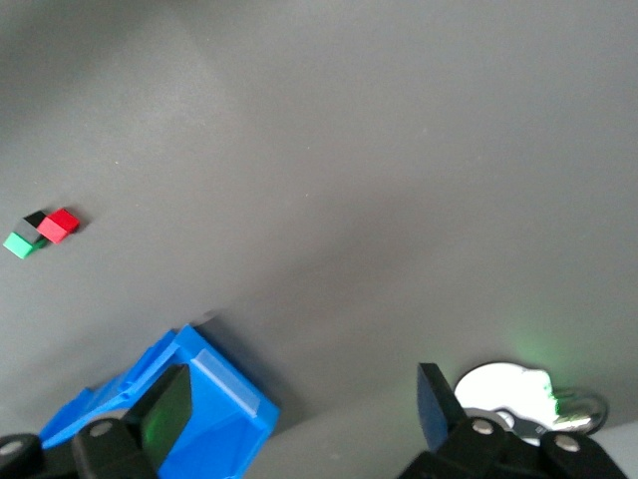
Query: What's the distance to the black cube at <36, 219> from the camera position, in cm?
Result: 61.9 centimeters
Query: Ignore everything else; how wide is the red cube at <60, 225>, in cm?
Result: 5.1 centimeters
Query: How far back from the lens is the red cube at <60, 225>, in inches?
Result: 23.9 inches
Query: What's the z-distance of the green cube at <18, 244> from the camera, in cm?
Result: 62.1 centimeters
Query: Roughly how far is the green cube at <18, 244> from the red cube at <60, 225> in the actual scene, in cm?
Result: 8.6 centimeters
